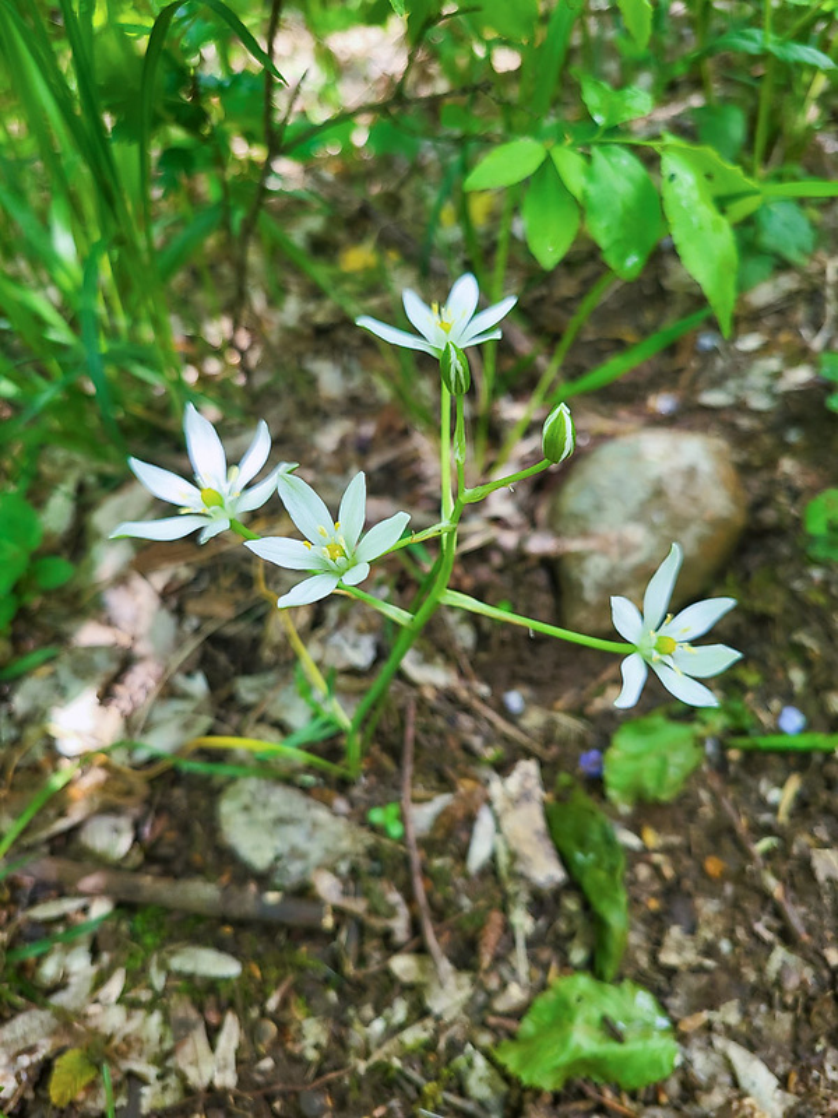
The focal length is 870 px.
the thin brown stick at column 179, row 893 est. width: 0.8 cm
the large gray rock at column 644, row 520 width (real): 5.8 cm
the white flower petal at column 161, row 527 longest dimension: 2.0 cm
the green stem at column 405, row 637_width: 0.3 cm
